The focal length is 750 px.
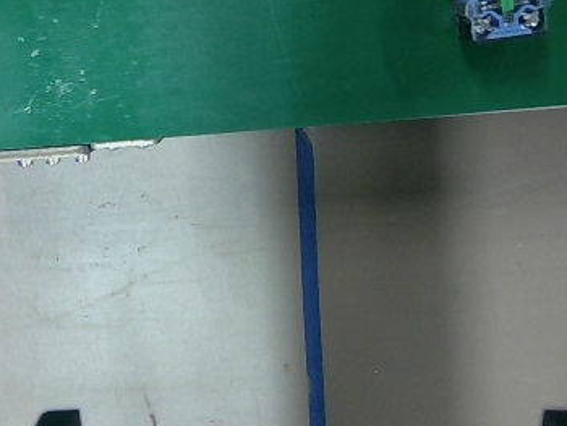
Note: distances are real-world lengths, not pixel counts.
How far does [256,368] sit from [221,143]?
14.1 cm

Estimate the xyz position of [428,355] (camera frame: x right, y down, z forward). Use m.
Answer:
(0.088, 0.087, 0.470)

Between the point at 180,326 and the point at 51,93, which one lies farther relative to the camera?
the point at 180,326

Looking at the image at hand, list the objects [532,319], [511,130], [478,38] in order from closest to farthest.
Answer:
[478,38]
[511,130]
[532,319]

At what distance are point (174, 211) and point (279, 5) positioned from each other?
0.149 metres

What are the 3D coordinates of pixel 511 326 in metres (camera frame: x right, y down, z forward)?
(0.138, 0.068, 0.468)

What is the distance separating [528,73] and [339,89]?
9.1 cm

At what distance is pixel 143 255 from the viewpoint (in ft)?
1.474

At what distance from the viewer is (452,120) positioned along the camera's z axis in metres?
0.436

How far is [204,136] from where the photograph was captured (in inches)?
17.04

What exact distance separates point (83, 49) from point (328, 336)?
22.7 centimetres

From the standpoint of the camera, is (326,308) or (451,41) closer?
(451,41)

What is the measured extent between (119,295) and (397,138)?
0.625 ft

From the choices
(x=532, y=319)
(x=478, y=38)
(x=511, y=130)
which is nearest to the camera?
(x=478, y=38)

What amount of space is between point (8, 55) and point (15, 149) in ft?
0.149

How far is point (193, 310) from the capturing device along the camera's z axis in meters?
0.458

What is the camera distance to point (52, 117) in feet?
1.168

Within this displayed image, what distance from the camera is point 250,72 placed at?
354 mm

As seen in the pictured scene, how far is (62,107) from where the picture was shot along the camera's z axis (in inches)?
13.99

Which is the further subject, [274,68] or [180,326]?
[180,326]

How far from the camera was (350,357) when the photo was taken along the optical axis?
469 mm

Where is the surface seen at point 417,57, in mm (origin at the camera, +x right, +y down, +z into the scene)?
(64, -74, 356)

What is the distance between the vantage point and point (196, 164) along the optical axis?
43.7 cm
